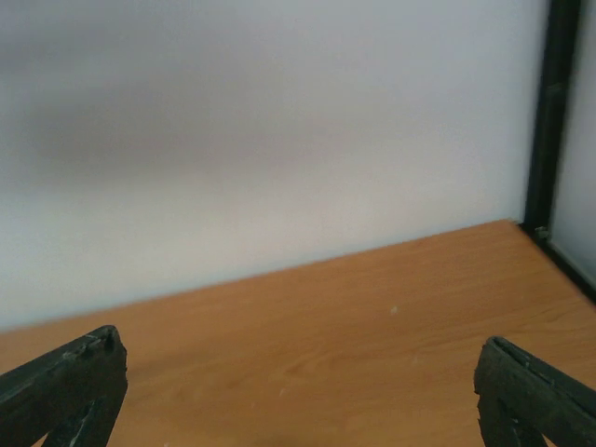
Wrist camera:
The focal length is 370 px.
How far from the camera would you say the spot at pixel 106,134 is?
47.8 cm
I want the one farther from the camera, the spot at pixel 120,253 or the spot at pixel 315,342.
the spot at pixel 120,253
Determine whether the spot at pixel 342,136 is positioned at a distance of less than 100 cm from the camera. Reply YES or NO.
YES
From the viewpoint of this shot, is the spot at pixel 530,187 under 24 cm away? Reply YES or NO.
NO
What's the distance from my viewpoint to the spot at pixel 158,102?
45.8 cm
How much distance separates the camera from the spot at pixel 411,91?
45.7 cm
